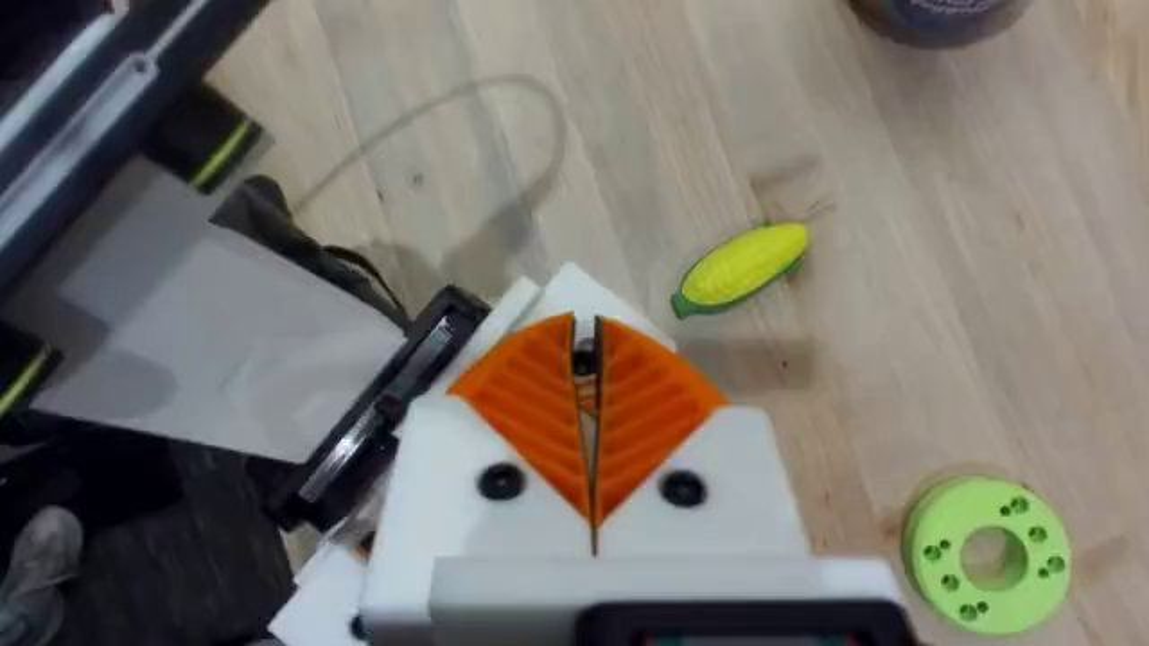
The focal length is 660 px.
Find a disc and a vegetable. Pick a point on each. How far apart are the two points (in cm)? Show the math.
Disc: at (986, 537), depth ≈ 39.8 cm
Vegetable: at (740, 270), depth ≈ 38.6 cm
Offset across the image ≈ 22.2 cm
Depth offset = 39.8 − 38.6 = 1.2 cm
Straight-line distance = √(offset across the image² + depth offset²) = √(22.2² + 1.2²) = 22.2 cm
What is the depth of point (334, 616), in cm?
23.7
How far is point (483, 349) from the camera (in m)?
0.223
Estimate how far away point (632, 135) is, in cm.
42.4
